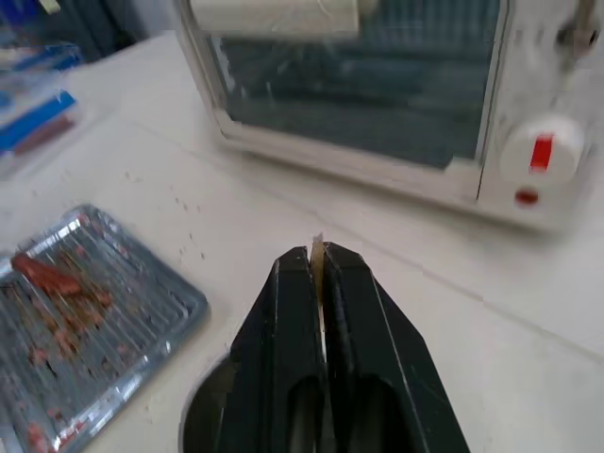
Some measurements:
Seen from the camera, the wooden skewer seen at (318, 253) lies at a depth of 9 centimetres.
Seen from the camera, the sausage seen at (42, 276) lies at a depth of 32 centimetres.
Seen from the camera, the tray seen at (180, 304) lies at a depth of 27 centimetres.
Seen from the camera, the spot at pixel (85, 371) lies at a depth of 25 centimetres.
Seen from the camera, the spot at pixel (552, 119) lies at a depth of 20 centimetres.
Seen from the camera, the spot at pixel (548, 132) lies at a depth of 20 centimetres.
